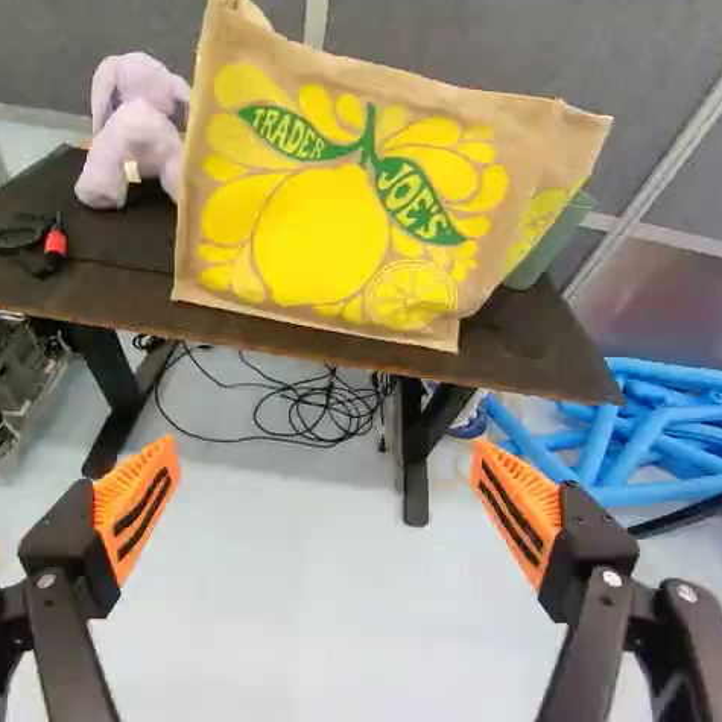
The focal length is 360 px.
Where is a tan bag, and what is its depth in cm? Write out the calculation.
Position in the image: (327, 204)
Opposite edges: (185, 139), (527, 253)
Size in the image = sqrt((527 - 185)**2 + (253 - 139)**2) = 360 px
Physical size ~ 44.1 cm
Depth = focal length * physical size / size in the image = 360 * 44.1 / 360 = 44.1 cm
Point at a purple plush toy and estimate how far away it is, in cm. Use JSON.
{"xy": [134, 131], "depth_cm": 62.0}
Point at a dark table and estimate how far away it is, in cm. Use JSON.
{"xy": [9, 295], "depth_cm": 50.3}
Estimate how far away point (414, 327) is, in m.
0.534
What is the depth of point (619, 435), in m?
1.212
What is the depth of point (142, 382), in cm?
112.9
